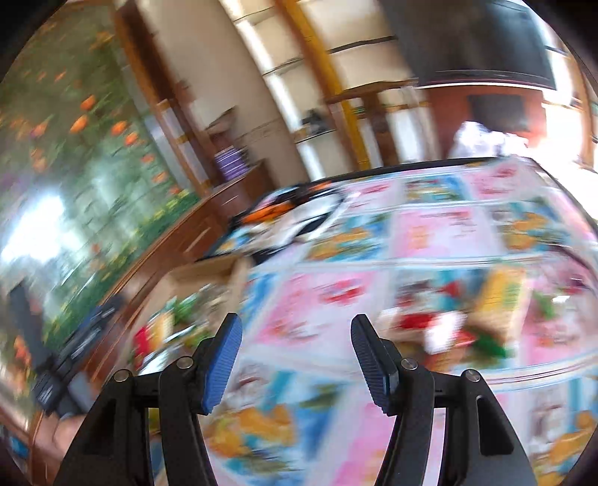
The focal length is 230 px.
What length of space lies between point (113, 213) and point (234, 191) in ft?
2.621

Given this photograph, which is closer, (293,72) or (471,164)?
(471,164)

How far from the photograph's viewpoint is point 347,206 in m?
0.442

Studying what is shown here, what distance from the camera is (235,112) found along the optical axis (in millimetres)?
1476

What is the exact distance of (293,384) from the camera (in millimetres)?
199

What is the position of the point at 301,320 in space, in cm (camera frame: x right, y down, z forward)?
(0.8, 7.3, 26.2)

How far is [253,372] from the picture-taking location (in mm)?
228

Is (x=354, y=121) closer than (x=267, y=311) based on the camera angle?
No

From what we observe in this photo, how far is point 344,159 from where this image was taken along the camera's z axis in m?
1.406

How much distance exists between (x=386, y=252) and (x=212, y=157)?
151.1 centimetres

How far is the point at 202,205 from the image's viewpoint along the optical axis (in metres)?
1.312

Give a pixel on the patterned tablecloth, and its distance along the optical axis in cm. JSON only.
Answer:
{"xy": [329, 299], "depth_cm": 27.1}

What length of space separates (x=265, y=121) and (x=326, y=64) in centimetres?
63.7

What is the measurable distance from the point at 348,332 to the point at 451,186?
13.64 inches

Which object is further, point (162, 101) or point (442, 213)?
point (162, 101)

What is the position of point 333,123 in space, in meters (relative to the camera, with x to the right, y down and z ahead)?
(0.233, -0.813, 1.197)

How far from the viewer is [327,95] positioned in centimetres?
113.5

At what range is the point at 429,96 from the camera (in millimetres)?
947
